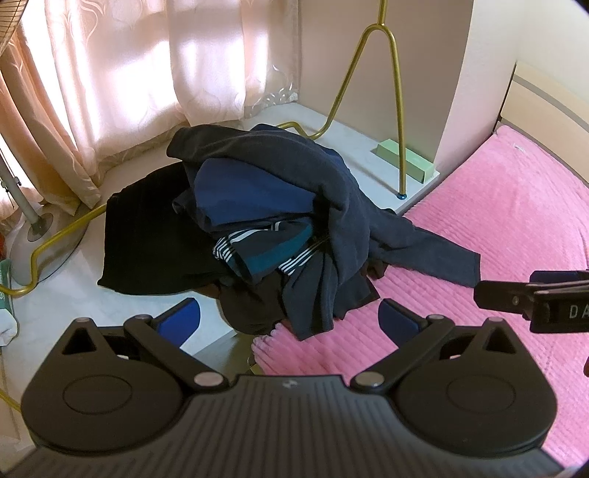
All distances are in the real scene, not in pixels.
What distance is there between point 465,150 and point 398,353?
1214mm

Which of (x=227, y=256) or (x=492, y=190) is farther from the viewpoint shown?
(x=492, y=190)

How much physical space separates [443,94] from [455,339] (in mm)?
812

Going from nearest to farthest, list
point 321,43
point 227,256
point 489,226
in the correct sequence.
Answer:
point 227,256 < point 489,226 < point 321,43

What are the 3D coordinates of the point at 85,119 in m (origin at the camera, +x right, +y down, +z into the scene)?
(-0.701, -0.409, 0.655)

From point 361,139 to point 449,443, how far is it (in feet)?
3.296

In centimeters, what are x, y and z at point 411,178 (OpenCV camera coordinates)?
(37.1, -19.4, 78.8)

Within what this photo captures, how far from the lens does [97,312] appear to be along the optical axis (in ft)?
1.618

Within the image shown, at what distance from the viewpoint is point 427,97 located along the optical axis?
0.673m

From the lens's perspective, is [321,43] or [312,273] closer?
[312,273]

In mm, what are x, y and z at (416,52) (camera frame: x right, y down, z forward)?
(365, -556, 604)

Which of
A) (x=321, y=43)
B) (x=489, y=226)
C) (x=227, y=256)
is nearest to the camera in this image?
(x=227, y=256)

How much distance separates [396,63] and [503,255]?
0.587 m

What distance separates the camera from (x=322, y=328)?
0.483 m

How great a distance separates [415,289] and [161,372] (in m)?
0.579

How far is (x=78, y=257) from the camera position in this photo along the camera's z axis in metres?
0.590

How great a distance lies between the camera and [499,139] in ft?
3.430

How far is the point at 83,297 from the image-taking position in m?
0.515

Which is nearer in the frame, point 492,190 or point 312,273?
point 312,273

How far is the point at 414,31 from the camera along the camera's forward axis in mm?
564

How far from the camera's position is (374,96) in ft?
2.692

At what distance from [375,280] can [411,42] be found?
69.9 cm

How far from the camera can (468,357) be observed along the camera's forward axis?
0.062 meters
